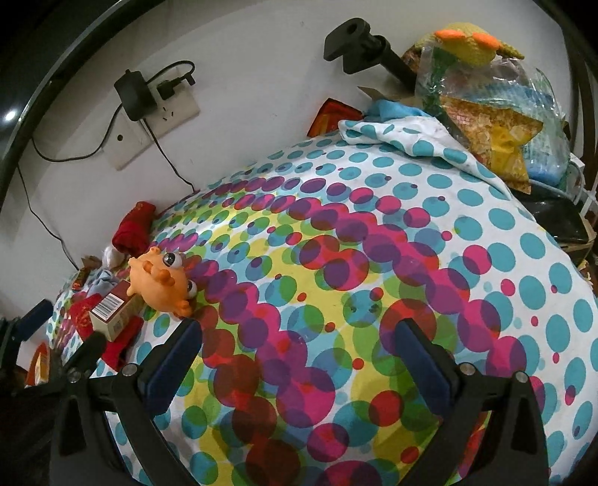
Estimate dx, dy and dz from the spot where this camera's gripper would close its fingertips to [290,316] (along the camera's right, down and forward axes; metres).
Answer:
(-0.006, 0.004, 0.016)

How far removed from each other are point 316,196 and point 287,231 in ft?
0.17

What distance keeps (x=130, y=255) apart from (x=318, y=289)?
306 millimetres

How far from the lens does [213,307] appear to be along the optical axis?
0.572 feet

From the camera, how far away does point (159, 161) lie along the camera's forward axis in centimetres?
29.6

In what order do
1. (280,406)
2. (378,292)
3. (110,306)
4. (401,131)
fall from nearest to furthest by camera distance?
(280,406)
(378,292)
(110,306)
(401,131)

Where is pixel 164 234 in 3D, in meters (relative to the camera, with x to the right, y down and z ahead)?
(-0.196, -0.029, 0.297)

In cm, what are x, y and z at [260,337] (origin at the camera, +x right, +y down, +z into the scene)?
(-2.5, 5.4, 14.3)

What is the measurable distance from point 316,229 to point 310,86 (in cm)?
24.5

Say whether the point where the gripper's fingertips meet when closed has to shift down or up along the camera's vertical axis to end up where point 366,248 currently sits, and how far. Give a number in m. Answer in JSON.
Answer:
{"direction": "up", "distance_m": 0.040}

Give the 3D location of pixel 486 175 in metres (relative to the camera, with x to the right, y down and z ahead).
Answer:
(0.176, -0.074, 0.151)

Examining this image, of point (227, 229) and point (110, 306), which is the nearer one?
point (110, 306)

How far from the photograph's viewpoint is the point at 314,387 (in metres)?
0.11

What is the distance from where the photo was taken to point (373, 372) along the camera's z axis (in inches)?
4.12

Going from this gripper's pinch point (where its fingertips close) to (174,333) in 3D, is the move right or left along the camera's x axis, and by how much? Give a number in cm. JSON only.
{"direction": "left", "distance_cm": 5.6}

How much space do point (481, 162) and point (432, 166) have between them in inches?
2.22

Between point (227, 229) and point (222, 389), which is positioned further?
point (227, 229)

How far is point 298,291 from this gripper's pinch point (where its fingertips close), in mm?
29

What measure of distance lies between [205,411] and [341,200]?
20.3 centimetres

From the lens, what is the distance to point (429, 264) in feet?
0.43

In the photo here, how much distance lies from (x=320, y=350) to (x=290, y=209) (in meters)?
0.14

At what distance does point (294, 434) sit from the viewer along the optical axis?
0.10 meters

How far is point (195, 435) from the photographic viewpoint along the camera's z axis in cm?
10.5

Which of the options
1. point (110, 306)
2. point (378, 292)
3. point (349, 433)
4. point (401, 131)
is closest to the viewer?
point (349, 433)

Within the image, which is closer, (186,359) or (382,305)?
(186,359)

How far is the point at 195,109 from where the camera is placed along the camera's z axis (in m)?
0.26

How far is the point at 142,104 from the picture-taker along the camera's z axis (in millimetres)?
195
